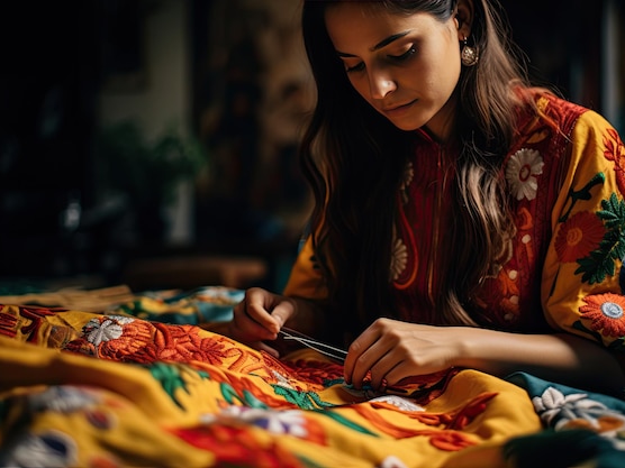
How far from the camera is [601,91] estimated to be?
3.40 m

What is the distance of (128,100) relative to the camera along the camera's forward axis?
17.7 ft

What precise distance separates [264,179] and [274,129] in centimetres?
36

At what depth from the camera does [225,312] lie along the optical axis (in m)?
1.51

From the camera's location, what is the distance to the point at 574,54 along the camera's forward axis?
12.3 feet

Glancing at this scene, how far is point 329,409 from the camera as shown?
80 cm

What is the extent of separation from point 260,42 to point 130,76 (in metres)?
1.00

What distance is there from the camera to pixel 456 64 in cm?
119

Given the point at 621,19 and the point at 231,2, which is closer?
the point at 621,19

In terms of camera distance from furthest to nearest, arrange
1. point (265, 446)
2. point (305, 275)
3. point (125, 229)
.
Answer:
point (125, 229) > point (305, 275) > point (265, 446)

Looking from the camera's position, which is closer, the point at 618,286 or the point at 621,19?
the point at 618,286

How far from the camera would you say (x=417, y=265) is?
4.24ft

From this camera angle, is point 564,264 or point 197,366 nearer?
point 197,366

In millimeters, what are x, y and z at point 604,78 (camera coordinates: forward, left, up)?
(3403, -1357, 727)

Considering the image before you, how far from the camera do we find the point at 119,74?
5.38m

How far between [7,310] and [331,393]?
0.49 m

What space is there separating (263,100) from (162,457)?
4.74m

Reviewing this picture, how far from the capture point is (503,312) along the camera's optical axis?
1.16 m

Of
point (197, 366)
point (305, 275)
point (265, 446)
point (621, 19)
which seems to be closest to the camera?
point (265, 446)

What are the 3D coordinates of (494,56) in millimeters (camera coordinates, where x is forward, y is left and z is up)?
(1215, -301, 294)

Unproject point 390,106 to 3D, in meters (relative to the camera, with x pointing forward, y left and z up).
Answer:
(1.17, -0.12, 0.20)

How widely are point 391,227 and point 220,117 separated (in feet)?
13.4

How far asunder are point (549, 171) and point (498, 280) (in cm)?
19
